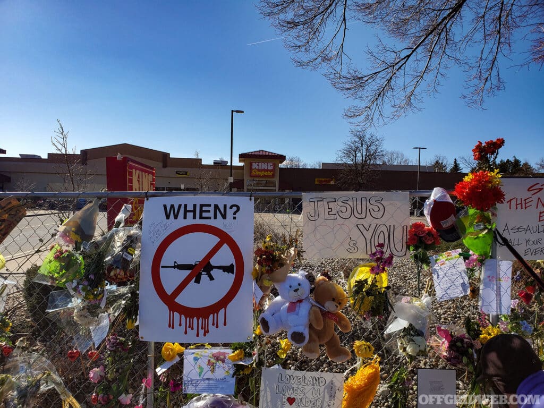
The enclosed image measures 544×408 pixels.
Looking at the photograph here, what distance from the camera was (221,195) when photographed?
201 cm

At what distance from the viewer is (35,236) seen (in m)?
11.4

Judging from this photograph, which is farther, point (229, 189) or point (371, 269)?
point (229, 189)

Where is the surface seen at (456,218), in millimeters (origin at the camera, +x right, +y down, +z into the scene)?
(1134, 86, 1830)

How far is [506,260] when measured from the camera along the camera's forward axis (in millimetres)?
1833

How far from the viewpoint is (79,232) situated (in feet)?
6.69

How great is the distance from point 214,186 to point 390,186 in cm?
2224

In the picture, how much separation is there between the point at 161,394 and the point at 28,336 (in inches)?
87.0

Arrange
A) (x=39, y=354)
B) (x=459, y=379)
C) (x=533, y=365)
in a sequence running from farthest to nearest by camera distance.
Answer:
(x=459, y=379), (x=39, y=354), (x=533, y=365)

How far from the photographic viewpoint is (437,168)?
151 ft

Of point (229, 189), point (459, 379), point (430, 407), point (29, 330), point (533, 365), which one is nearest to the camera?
point (533, 365)

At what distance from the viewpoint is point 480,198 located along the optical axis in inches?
65.0

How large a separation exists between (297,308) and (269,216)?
5.80 metres

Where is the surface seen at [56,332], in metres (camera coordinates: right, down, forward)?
(-2.41, 1.44, 3.33)

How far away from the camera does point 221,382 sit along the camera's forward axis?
2.11 meters

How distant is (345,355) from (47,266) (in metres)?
1.97

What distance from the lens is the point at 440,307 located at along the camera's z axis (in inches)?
167

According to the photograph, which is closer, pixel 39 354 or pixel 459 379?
pixel 39 354

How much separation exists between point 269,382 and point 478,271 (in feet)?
5.11

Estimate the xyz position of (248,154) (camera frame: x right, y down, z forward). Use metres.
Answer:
(-2.37, -5.04, 30.55)

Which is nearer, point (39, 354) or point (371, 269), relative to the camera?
point (371, 269)

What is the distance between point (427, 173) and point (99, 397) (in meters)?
36.6

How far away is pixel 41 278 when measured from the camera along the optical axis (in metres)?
2.01
